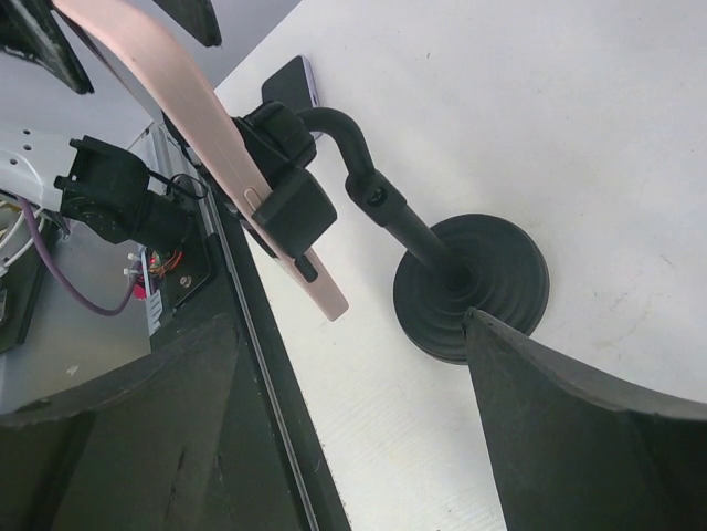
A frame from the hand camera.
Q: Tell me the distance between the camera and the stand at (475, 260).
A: About 315 mm
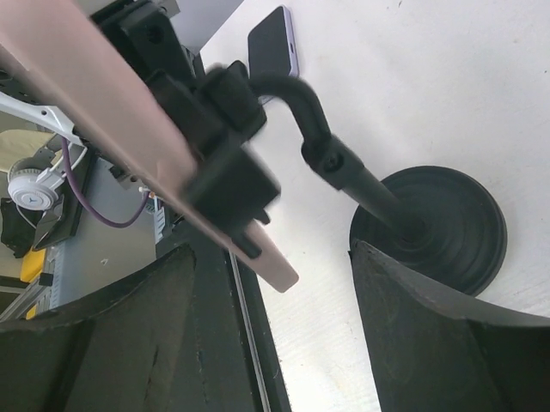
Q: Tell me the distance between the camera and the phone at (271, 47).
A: About 455 mm
